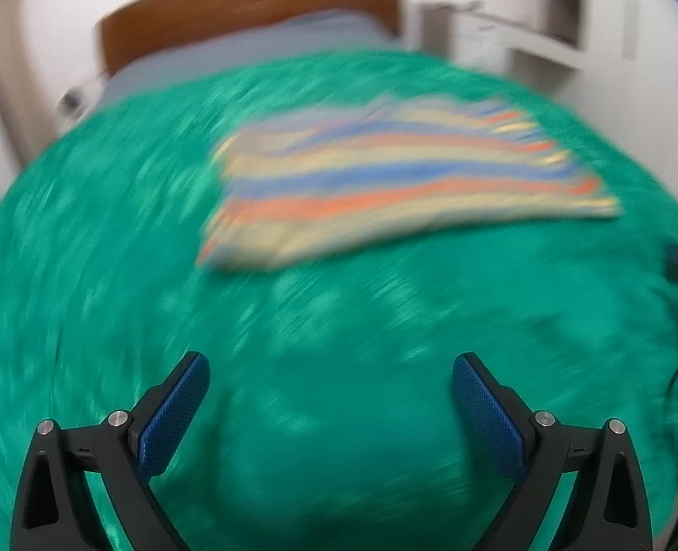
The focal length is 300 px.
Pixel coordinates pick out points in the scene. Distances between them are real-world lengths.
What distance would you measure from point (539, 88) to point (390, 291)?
9.102ft

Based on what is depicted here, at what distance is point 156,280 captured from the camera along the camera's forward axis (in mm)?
159

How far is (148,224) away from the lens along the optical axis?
198mm

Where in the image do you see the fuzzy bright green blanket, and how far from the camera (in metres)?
(334, 433), 0.106 metres

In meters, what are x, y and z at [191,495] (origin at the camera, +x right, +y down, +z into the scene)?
(-0.058, 0.090, 0.085)

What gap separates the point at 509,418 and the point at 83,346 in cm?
20.8

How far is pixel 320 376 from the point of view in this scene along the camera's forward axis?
124mm

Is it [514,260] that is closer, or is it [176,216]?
[514,260]

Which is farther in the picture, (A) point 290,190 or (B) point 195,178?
(B) point 195,178

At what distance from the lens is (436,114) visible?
306mm

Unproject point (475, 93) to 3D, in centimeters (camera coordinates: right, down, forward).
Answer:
(25.0, -32.6, 42.1)

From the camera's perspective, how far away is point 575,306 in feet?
0.466

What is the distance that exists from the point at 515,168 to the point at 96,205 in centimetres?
41.6

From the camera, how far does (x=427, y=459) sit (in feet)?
0.319

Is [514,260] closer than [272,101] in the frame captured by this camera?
Yes

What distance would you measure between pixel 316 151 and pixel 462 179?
125 millimetres

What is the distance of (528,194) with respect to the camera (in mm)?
197

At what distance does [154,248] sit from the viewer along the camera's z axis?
178 mm
